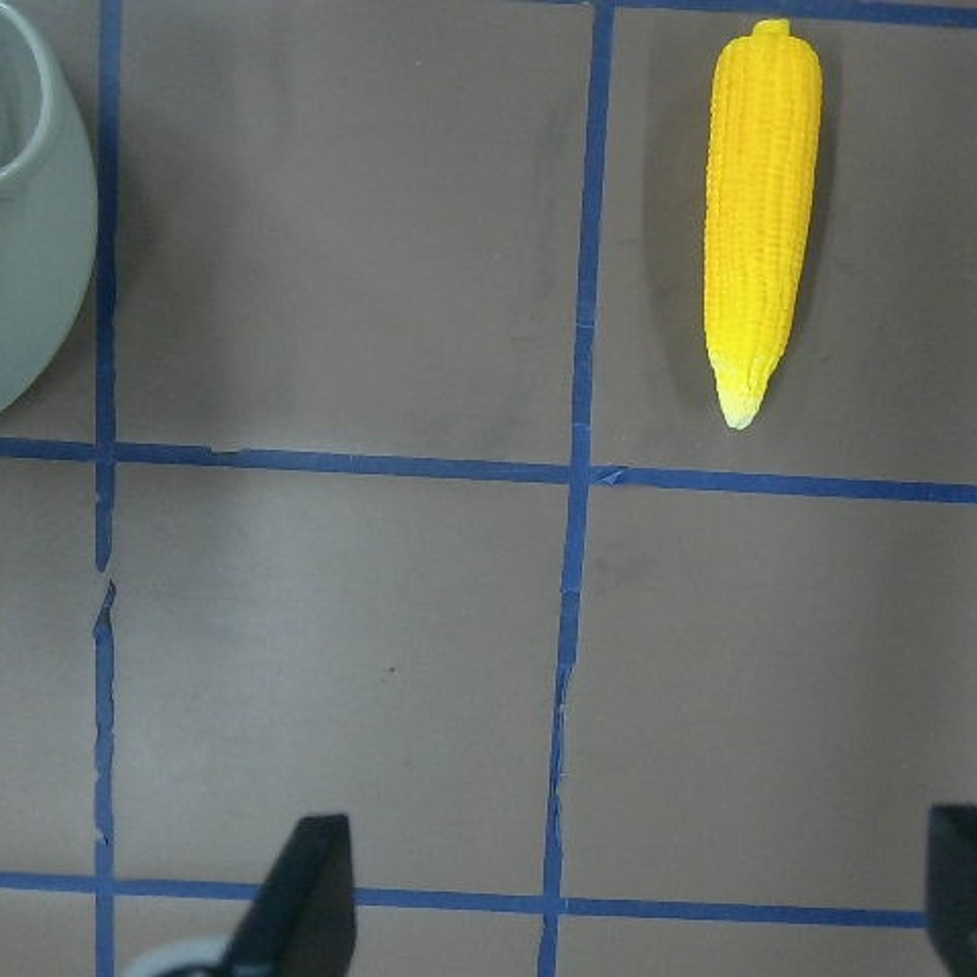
**Sideways bump of the corn with the gripper: trailing edge is left or right, camera view?**
left

**If someone accidentally deleted half the image and the part of the pot at (1, 167) survived, which half went, left or right?**
right

**To move the corn closer to the middle of the picture, which way would it have to go, left or right?**
left

